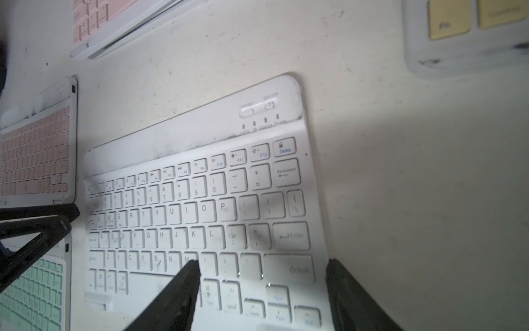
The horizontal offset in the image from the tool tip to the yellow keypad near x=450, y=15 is 8.5 cm right.
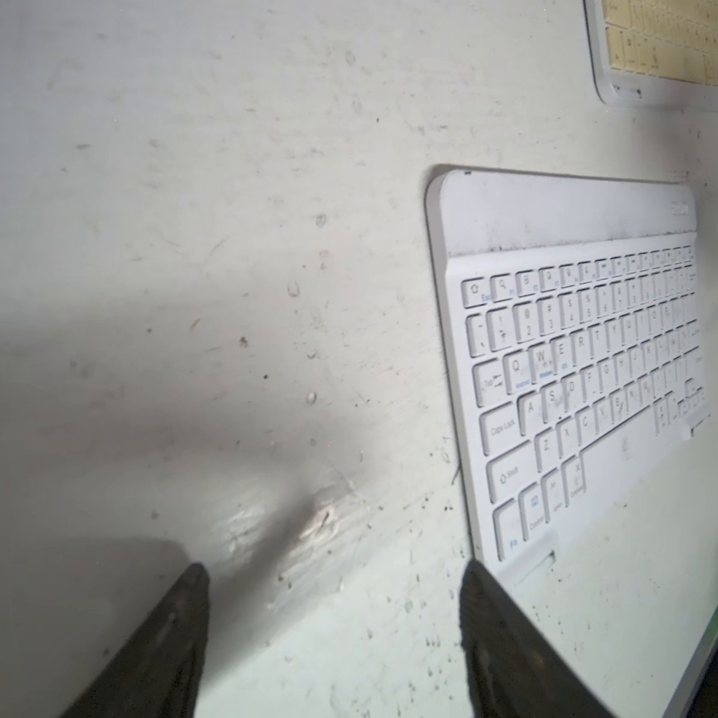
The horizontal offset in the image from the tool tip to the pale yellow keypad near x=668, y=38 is 20.6 cm right.
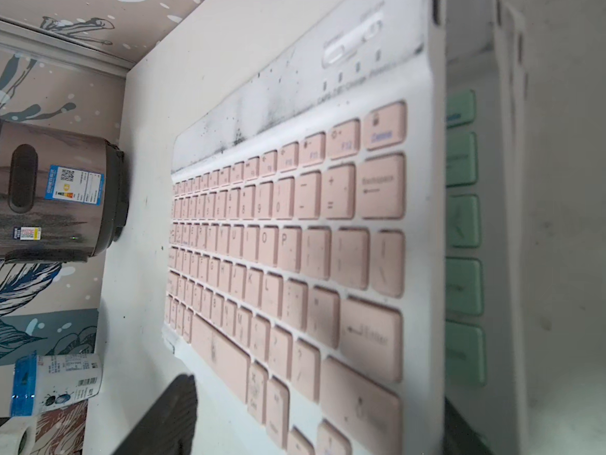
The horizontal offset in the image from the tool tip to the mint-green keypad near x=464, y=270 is 4.6 cm right.
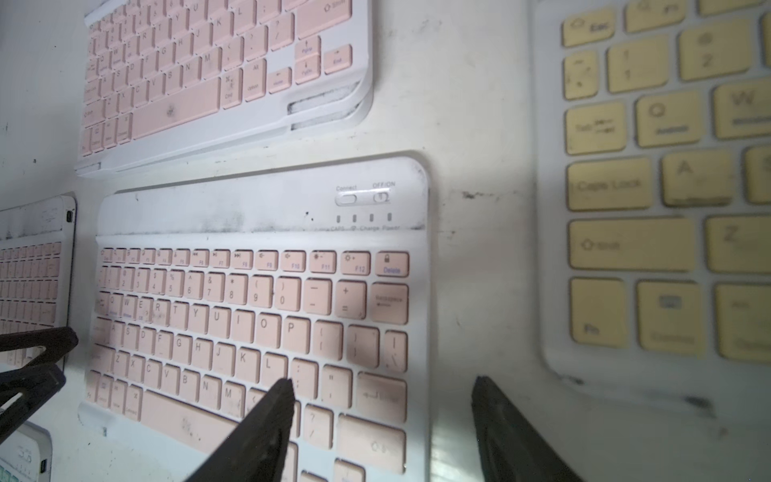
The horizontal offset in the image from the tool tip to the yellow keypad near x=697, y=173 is 9.1 cm right.
